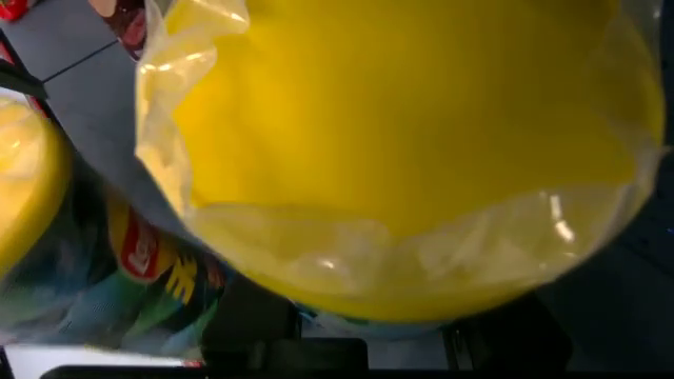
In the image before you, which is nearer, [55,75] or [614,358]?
[614,358]

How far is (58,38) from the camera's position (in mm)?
484

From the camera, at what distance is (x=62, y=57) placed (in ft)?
1.501

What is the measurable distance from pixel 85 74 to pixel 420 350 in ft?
1.614

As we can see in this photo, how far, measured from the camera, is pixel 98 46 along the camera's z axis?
0.461 metres

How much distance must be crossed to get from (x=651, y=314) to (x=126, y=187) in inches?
17.52

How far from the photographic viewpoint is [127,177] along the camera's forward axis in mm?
344

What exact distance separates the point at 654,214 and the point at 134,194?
0.437 meters

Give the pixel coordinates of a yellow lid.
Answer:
(400, 137)

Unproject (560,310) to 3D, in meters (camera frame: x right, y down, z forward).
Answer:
(0.162, 0.086, 0.251)

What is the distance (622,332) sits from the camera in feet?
0.789

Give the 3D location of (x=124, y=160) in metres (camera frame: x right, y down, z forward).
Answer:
(-0.218, -0.032, 0.355)

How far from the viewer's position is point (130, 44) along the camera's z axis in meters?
0.399

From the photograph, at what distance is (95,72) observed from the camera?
432 millimetres

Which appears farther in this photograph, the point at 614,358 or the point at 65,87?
the point at 65,87

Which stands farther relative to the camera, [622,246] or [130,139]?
[130,139]

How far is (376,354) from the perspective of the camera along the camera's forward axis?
247 millimetres

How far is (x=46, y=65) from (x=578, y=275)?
2.084 ft
